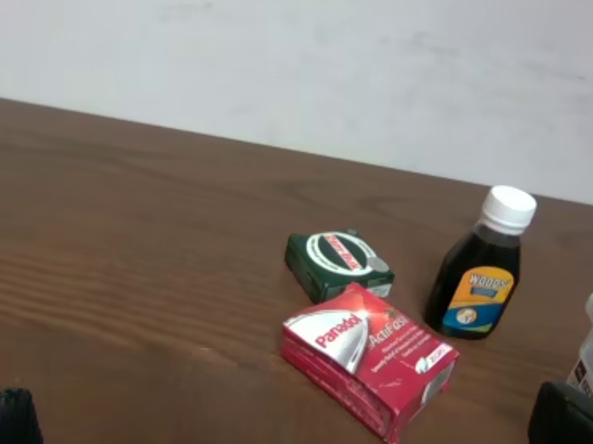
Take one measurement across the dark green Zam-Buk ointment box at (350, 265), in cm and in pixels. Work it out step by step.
Actual span ≈ 7.2 cm
Edge pixels: (290, 269), (384, 263)
Apparent span = √((384 − 290)² + (269 − 263)²) = 94 px
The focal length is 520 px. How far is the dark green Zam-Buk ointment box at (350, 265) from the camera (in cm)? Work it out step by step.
Depth = focal length × actual span ÷ apparent span = 520 × 7.2 ÷ 94 = 39.8 cm
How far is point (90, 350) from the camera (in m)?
0.316
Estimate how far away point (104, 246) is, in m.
0.407
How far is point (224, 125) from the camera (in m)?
0.611
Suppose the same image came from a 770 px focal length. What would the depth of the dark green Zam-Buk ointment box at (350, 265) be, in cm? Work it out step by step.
Depth = focal length × actual span ÷ apparent span = 770 × 7.2 ÷ 94 = 59.0 cm
